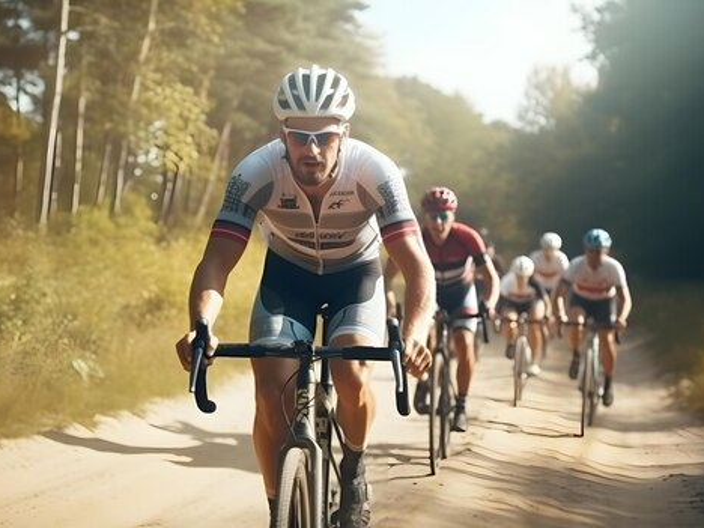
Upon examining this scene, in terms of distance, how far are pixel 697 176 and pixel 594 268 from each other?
67.9 feet

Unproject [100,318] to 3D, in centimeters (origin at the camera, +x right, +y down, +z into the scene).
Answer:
(-312, 67, 1285)

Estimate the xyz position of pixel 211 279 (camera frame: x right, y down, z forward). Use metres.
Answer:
(-0.64, 0.07, 4.75)

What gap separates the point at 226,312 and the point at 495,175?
41146mm

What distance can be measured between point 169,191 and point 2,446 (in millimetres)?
28464

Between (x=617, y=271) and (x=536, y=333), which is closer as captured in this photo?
(x=617, y=271)

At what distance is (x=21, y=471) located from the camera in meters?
7.87

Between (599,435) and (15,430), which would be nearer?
(15,430)

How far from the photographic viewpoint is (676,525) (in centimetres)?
726

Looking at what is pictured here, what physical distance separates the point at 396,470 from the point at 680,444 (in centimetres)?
397

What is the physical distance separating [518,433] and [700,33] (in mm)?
21229

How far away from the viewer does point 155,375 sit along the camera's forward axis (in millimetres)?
12243

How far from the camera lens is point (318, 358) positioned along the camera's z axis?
429 centimetres

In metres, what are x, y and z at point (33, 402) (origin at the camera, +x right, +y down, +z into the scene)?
(-2.90, 1.26, 9.46)

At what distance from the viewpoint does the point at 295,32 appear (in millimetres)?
36326

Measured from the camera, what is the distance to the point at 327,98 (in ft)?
15.7

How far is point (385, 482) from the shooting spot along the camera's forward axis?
8.44 m

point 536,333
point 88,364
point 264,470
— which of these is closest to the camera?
point 264,470

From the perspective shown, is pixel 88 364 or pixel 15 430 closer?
pixel 15 430

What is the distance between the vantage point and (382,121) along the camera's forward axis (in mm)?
41171

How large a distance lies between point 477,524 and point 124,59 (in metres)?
22.0

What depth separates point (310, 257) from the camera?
17.8 feet

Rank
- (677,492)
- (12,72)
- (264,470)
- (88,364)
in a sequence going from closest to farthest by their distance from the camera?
1. (264,470)
2. (677,492)
3. (88,364)
4. (12,72)
